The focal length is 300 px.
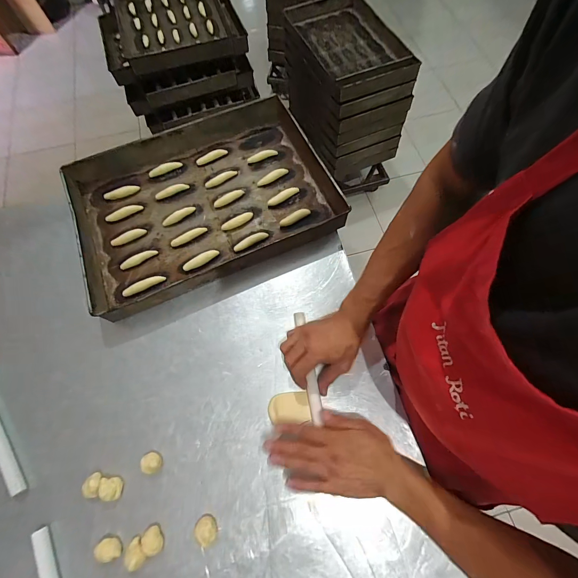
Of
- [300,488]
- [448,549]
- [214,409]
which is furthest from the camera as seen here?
[214,409]

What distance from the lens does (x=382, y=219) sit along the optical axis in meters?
1.62

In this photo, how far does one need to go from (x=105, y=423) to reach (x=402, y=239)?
1.838ft

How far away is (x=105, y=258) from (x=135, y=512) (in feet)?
1.48

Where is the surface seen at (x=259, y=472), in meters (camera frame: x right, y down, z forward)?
(-0.047, 0.290, 0.480)

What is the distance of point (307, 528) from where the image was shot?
45.3 centimetres

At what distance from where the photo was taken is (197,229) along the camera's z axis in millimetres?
626

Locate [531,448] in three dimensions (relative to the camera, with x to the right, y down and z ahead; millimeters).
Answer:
(173, 114, 216)

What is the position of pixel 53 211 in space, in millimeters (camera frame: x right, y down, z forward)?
(-513, -167, 658)

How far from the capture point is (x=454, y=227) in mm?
288

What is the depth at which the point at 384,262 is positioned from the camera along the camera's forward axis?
45.5 centimetres

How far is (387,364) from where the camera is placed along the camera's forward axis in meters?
0.53

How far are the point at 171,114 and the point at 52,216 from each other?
79.0 centimetres

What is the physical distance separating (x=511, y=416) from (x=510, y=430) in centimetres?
1.3

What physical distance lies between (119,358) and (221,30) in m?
1.21

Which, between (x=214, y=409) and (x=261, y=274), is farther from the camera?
(x=261, y=274)

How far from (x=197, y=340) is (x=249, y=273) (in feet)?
0.53

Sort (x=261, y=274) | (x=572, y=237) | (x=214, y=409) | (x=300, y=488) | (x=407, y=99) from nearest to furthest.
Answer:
1. (x=572, y=237)
2. (x=300, y=488)
3. (x=214, y=409)
4. (x=261, y=274)
5. (x=407, y=99)

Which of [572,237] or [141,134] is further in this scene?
[141,134]

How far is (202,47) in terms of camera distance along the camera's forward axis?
0.98 meters

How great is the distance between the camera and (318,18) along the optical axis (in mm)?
1327

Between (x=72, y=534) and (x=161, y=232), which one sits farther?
(x=161, y=232)

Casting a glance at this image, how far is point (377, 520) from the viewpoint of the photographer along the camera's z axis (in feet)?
1.49
